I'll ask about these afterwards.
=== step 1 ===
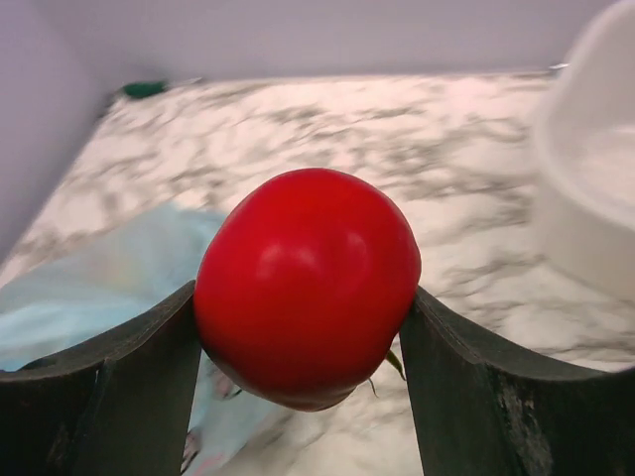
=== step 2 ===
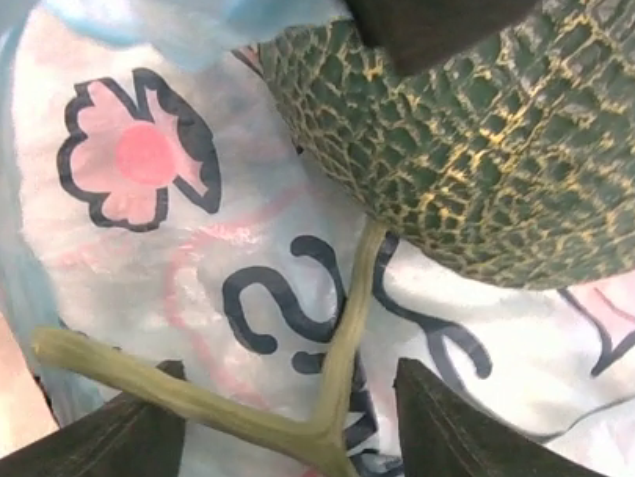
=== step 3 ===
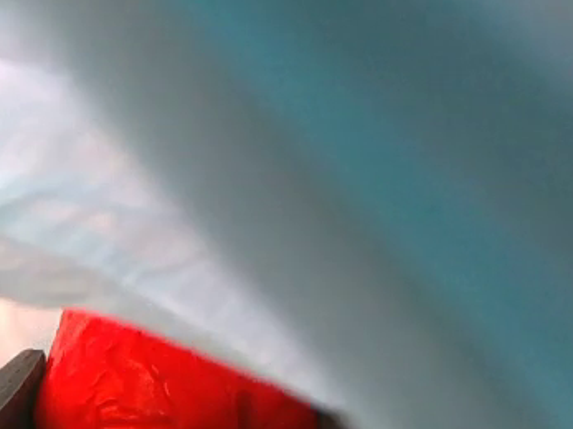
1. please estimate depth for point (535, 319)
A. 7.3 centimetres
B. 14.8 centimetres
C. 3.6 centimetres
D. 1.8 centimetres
B
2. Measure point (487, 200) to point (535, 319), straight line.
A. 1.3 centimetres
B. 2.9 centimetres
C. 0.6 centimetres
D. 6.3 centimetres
B
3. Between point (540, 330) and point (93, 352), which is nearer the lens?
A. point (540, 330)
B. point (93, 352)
B
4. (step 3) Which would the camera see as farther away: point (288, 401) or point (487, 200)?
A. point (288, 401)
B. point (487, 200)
B
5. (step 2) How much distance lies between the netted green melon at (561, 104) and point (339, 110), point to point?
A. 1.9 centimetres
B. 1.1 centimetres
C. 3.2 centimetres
C
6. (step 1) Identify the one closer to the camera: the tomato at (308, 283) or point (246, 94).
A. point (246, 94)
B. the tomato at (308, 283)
B
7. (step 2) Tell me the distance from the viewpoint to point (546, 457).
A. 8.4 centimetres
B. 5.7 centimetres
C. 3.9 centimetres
A
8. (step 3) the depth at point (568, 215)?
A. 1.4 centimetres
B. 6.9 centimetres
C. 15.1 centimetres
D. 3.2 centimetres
C
